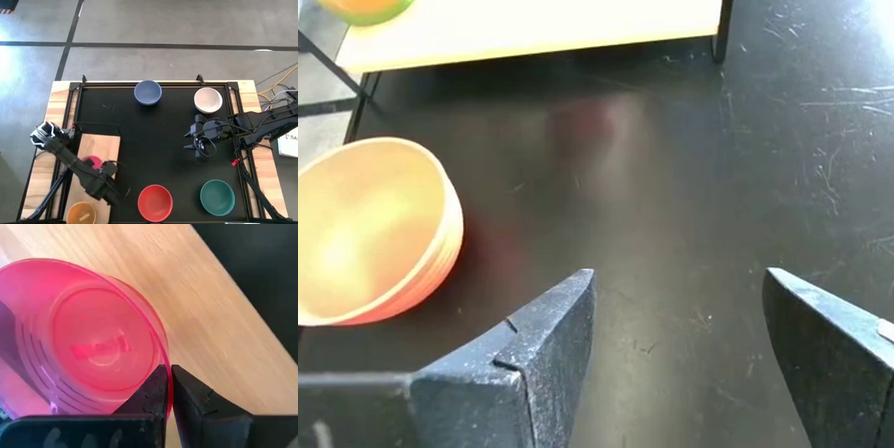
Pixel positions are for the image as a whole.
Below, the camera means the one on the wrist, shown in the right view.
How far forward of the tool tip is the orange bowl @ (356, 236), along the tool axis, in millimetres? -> 223mm
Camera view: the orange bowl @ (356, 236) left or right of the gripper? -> left
